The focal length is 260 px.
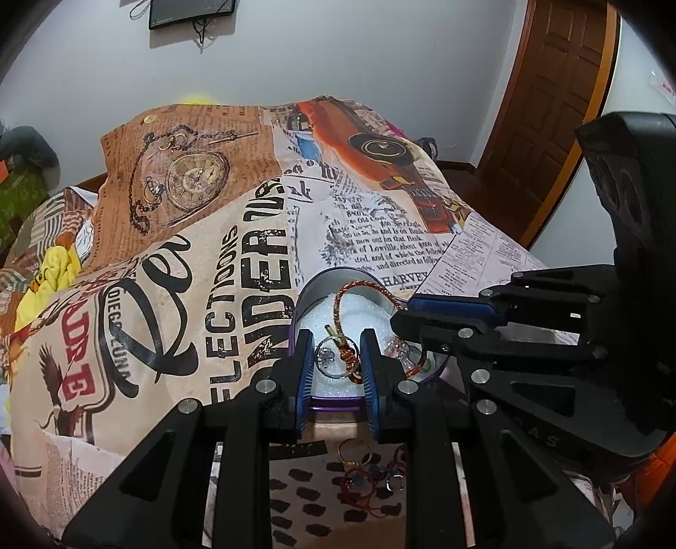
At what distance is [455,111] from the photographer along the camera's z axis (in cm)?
148.4

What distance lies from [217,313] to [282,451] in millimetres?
107

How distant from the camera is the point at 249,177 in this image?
0.388m

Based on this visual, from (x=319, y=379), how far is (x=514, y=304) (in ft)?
0.360

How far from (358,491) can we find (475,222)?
32.0cm

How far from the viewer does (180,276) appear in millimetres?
210

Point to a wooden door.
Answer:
(549, 106)

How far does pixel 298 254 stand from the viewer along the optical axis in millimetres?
226

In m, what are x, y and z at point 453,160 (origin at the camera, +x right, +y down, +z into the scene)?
(0.961, -0.934, 1.875)

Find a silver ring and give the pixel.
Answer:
(336, 357)

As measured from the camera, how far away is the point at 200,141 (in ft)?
1.367

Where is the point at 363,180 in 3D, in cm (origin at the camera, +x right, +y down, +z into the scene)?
(4.6, -16.8, 45.7)

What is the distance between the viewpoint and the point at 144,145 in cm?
35.1

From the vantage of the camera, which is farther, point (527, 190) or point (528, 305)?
point (527, 190)

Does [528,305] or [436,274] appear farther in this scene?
[436,274]

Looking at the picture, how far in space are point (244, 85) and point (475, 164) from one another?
1.868m

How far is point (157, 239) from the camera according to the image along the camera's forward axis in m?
0.346

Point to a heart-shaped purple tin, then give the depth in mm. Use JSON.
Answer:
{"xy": [334, 275], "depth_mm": 179}

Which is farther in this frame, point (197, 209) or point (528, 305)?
point (197, 209)

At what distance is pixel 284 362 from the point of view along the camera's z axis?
96 mm
